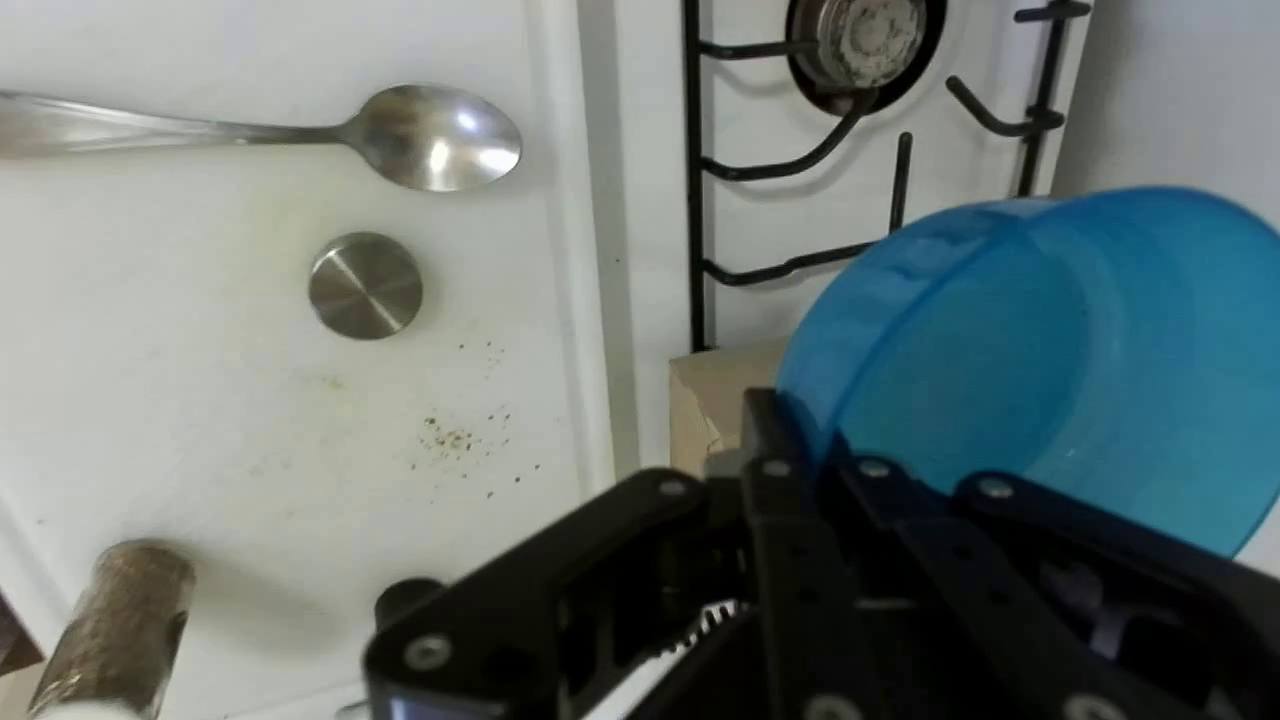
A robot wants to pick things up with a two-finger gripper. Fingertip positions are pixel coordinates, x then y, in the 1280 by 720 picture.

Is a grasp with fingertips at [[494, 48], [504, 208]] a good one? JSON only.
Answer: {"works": true}

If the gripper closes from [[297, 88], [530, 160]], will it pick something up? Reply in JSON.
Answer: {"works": true}

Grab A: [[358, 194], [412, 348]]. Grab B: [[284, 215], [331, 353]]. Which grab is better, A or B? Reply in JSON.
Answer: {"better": "A", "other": "slips"}

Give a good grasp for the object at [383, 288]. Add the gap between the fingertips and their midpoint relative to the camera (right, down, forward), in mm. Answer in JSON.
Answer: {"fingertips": [[280, 280], [445, 282]], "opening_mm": 65, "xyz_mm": [-119, -35, 311]}

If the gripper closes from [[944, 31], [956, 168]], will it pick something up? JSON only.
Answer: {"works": true}

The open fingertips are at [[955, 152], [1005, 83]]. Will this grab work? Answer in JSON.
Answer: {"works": true}

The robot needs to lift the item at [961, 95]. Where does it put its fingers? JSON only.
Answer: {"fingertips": [[963, 146], [987, 91]]}

